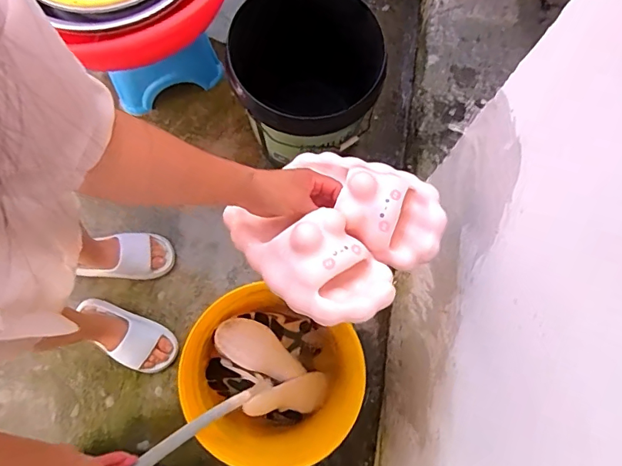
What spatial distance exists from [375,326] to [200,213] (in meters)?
0.52

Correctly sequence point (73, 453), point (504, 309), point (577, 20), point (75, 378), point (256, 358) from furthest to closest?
point (75, 378), point (256, 358), point (504, 309), point (73, 453), point (577, 20)

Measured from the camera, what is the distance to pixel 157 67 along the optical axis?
44.40 inches

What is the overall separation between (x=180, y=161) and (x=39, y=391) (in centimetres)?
91.3

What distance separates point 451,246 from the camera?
715mm

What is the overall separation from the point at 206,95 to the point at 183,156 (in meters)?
0.83

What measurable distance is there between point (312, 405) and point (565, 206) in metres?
0.69

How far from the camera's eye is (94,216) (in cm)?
113.7

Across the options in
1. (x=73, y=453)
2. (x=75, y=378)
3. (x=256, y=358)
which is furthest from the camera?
(x=75, y=378)

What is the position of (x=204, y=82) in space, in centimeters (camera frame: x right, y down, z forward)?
(-27.9, -39.4, 122.4)

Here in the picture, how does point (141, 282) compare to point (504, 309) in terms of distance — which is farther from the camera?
point (141, 282)

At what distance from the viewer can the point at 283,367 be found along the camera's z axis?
0.96 m

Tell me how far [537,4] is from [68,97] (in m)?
1.21

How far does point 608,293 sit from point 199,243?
34.86 inches

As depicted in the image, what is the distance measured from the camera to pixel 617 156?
0.53 m

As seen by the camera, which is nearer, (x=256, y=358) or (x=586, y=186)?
(x=586, y=186)

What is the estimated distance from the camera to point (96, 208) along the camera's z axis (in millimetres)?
1141

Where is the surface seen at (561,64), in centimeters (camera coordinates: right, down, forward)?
(26.8, -18.1, 50.2)

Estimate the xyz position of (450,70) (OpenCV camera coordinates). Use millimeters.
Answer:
(345, -403, 1163)

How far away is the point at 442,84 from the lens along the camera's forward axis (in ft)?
3.79

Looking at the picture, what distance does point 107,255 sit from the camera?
1099 millimetres

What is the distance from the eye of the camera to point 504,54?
1.13m
